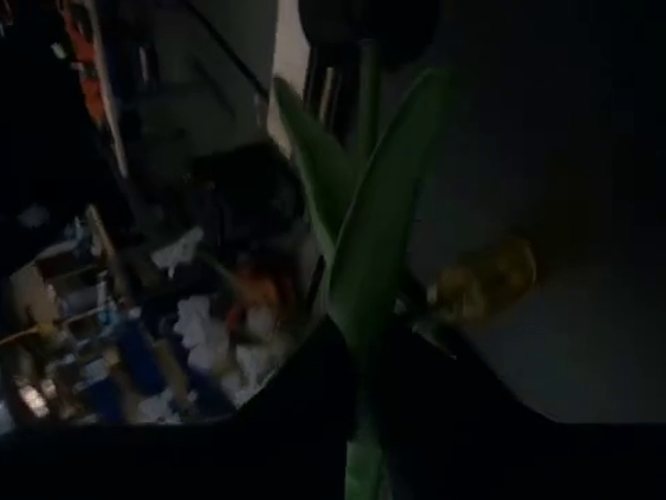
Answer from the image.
What distance is the spot at (206, 220) from the camera at? Measure in millimeters. Use a full sentence. -> The z-distance from the camera to the spot at (206, 220) is 2561 mm.
Taking depth into account, what's the distance between the dark tulip at (368, 207) and the spot at (569, 71)? Measure in millimeters. Use a full sentence. -> Measured point to point, the dark tulip at (368, 207) and the spot at (569, 71) are 311 mm apart.
camera to the dark tulip at (368, 207) distance pls
Measure in millimeters. Use a full sentence. -> The distance from the camera to the dark tulip at (368, 207) comes out to 101 mm.
